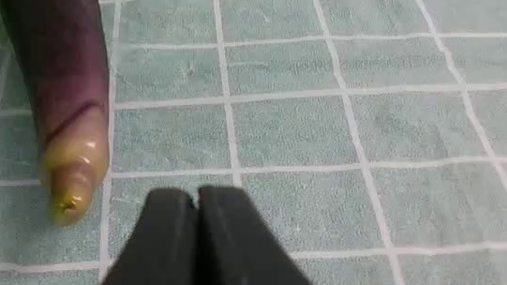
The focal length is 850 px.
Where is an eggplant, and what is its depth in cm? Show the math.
Location: (62, 52)
Edge pixels: (27, 86), (108, 64)
Size in the image = √((108 - 27)² + (86 - 64)²) = 84 px
Actual size ≈ 3.2 cm
Distance from the camera = focal length · actual size / size in the image = 850 · 3.2 / 84 = 32.4 cm
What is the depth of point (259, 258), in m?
0.093
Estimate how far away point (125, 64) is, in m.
0.373
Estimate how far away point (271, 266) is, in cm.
9.1
